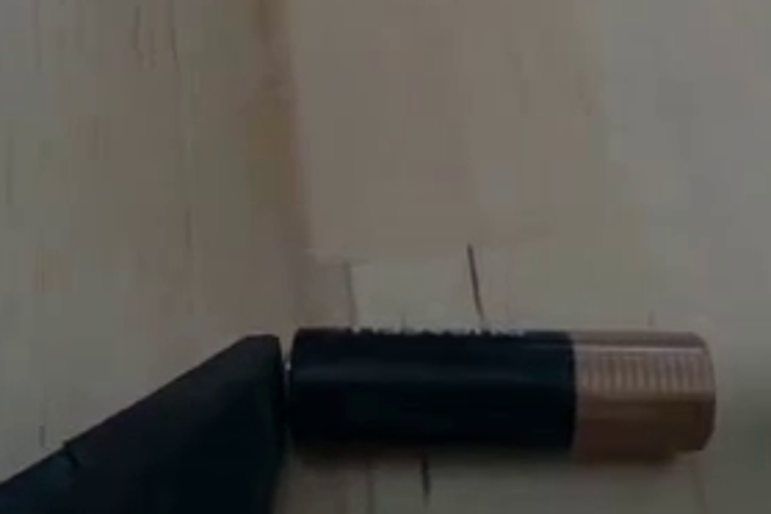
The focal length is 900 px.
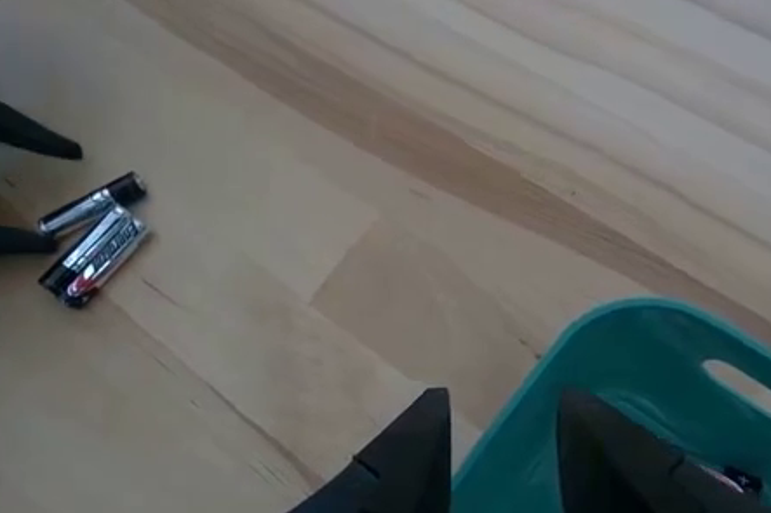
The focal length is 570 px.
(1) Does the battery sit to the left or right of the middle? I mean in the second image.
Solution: left
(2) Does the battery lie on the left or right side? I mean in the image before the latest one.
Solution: right
